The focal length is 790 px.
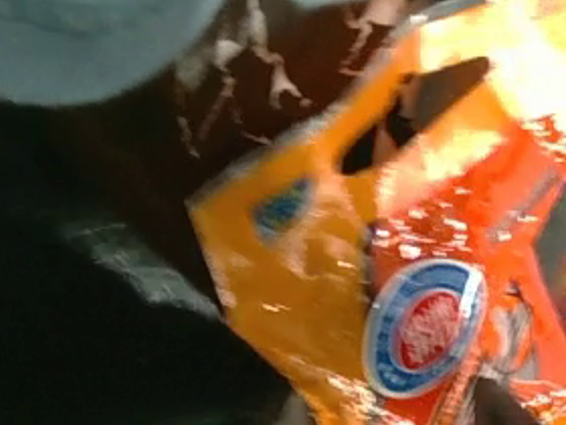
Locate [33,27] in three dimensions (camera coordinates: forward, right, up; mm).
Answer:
(63, -18, 14)

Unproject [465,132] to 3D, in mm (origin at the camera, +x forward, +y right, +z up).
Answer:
(114, 27, 12)

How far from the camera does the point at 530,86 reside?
0.12 metres

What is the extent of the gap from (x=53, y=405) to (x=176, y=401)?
0.076ft

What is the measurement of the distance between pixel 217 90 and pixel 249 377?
0.185 ft

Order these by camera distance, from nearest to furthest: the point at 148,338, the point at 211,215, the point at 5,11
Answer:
the point at 5,11, the point at 211,215, the point at 148,338

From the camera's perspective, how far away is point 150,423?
5.04 inches

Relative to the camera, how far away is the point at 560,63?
0.12 metres

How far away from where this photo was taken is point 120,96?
3.86 inches

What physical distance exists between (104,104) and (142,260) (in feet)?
0.08

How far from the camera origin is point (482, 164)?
0.388 feet

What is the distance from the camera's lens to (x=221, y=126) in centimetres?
11.0

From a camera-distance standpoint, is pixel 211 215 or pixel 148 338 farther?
pixel 148 338

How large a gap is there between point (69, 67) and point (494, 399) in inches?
3.22

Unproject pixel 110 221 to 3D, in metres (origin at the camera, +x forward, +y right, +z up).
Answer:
(0.105, -0.022, -0.001)

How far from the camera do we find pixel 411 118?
0.11 meters

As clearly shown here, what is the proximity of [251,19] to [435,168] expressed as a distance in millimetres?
33

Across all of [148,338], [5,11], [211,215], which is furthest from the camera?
[148,338]

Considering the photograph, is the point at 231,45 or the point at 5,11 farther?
the point at 231,45

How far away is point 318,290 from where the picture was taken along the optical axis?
11.3cm

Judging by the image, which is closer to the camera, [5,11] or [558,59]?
[5,11]

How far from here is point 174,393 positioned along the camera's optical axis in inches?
5.06

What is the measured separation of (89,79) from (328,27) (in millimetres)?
50
